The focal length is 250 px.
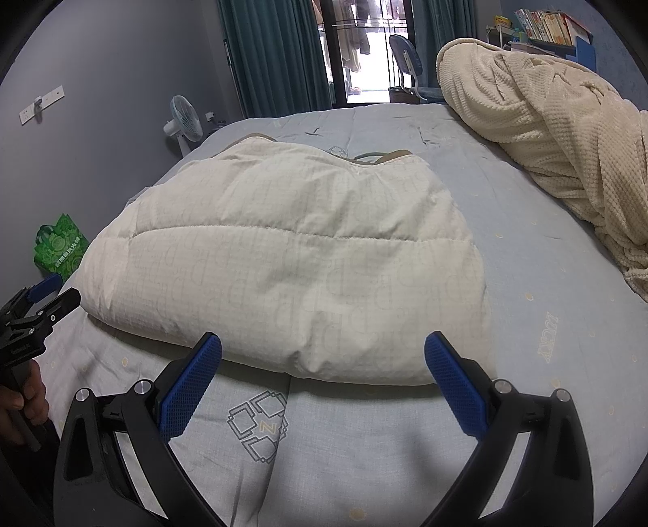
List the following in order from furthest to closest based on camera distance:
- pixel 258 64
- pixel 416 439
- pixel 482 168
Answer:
pixel 258 64 > pixel 482 168 > pixel 416 439

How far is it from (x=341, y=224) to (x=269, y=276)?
0.249ft

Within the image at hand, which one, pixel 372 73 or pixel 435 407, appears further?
pixel 372 73

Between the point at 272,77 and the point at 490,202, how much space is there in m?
2.38

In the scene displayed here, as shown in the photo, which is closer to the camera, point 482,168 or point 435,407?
point 435,407

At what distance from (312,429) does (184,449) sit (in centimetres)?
13.0

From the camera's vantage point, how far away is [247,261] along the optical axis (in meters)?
0.19

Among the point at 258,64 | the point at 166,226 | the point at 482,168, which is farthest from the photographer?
the point at 258,64

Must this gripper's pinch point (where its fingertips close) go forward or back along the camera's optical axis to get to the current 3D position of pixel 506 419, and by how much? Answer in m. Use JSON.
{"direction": "back", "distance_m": 0.084}

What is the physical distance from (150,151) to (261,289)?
6.368 feet

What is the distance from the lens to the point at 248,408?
0.640 feet

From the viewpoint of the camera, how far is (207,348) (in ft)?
0.30

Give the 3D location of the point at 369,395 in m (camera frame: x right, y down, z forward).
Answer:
(0.039, 0.113, 0.193)

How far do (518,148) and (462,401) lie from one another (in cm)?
67.3

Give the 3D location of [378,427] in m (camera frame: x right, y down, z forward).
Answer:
(0.044, 0.134, 0.172)

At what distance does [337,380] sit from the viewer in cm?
17.5

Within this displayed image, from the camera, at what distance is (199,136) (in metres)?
1.54

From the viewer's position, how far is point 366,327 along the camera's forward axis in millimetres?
182

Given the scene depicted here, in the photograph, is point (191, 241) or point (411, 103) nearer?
point (191, 241)

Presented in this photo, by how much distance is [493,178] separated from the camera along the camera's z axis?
43.3 centimetres

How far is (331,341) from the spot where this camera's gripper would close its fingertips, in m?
0.05

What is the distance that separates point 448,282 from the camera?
178 millimetres

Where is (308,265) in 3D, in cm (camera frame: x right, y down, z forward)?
(-1.3, 0.0, 20.0)

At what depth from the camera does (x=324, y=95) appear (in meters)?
1.93

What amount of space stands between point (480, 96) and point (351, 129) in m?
0.41

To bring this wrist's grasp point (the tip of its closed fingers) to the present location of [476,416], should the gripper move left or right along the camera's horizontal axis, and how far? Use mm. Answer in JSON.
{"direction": "right", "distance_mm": 46}

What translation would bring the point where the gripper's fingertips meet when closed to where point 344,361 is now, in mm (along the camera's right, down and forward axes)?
(13, 34, 44)
